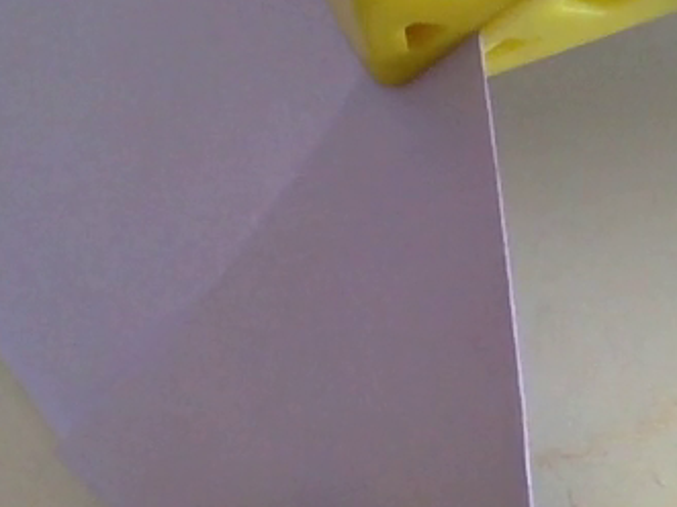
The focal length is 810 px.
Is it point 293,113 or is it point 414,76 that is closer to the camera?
point 414,76

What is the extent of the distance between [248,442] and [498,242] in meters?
0.049

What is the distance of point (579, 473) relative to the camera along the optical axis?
0.114 metres

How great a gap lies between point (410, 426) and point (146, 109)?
71 millimetres

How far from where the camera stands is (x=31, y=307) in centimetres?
13.3

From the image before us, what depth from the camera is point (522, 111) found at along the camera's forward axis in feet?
0.439

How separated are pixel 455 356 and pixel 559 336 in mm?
16

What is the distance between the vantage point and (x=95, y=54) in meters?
0.148

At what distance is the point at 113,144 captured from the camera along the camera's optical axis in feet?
0.463

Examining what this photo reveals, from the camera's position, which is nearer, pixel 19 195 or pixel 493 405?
pixel 493 405

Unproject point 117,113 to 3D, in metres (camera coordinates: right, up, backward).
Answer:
(-0.037, 0.024, -0.143)

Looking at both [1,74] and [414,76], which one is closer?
[414,76]

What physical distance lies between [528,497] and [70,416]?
70 mm

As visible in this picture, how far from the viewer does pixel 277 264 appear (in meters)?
0.130

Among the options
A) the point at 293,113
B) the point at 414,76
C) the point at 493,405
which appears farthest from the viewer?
the point at 293,113

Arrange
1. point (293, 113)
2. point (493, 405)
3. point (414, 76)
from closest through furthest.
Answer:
point (414, 76), point (493, 405), point (293, 113)

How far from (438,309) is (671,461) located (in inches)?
1.62

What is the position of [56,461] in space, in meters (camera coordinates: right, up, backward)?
(-0.042, -0.031, -0.124)

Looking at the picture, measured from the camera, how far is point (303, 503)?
117 mm

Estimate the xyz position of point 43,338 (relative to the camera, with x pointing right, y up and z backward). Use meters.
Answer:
(-0.045, -0.013, -0.131)

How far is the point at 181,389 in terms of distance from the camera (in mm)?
125

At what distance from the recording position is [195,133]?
0.140 m
